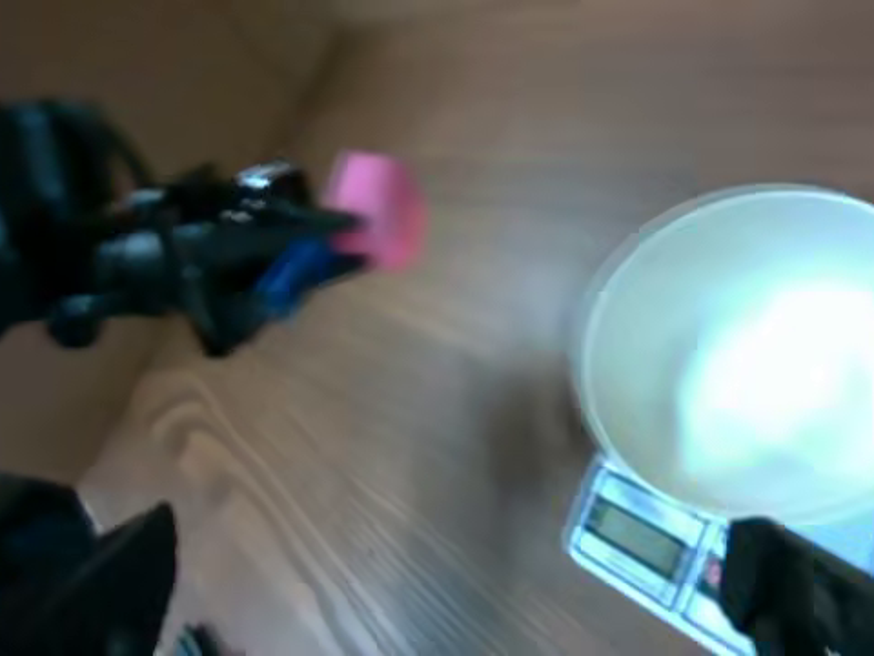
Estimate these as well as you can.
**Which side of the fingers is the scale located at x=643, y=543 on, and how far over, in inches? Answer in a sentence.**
Laterally, the scale located at x=643, y=543 lies away from the gripper tips by 4.3 in to the right.

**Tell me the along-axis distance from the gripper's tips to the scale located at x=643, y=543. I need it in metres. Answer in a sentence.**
The approach-axis offset between the TCP and the scale located at x=643, y=543 is 0.192 m.

